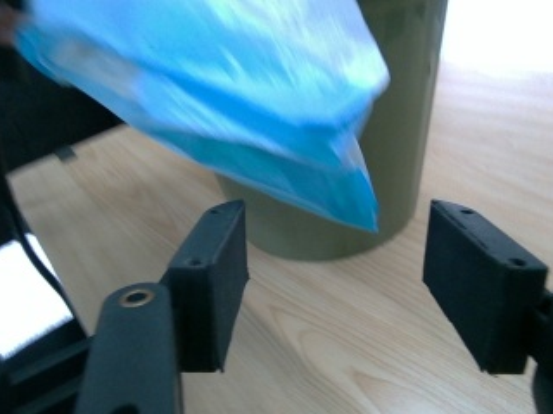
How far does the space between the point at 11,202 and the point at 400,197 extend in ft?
1.409

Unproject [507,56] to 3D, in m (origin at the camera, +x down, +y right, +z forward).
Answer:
(-0.666, 1.016, 1.573)

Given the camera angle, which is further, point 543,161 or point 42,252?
point 42,252

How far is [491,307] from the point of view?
73 mm

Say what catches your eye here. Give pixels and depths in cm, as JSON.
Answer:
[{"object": "bin", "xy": [405, 88], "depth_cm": 21.0}]

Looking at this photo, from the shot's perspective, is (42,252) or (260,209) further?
(42,252)

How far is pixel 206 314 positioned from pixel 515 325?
6.1cm

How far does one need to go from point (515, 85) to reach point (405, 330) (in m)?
0.396

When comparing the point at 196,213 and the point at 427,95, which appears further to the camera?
the point at 196,213

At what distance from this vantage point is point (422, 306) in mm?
232

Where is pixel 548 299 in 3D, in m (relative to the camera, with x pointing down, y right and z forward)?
(0.018, 0.053, 0.069)

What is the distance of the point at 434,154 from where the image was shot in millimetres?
365

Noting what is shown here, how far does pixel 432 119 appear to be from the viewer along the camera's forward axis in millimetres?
423

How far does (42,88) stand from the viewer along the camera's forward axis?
3.667ft

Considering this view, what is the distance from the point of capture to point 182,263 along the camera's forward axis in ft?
0.245

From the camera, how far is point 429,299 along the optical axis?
0.235 meters

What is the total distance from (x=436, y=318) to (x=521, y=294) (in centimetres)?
17.1

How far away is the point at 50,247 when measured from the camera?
368 mm
